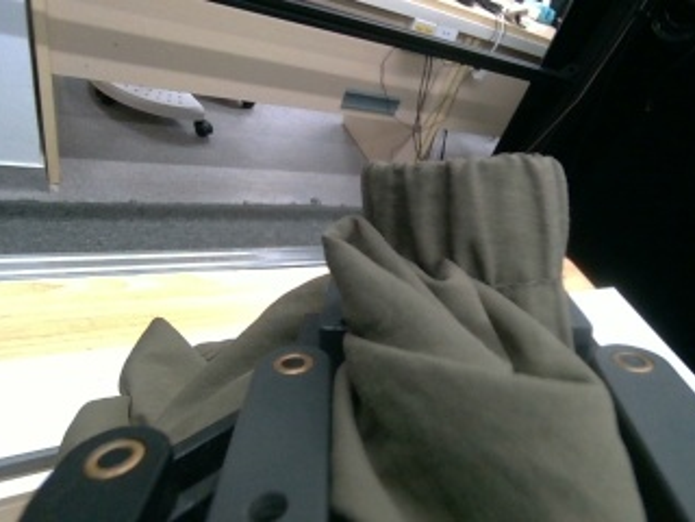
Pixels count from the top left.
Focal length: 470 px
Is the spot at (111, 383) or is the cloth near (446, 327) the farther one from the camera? spot at (111, 383)
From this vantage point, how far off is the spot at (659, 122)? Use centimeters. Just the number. 131.6
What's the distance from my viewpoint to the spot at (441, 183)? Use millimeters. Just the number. 98
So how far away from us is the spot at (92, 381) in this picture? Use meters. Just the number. 0.364
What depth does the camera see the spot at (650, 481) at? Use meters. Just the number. 0.057
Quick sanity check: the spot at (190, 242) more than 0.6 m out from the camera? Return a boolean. True
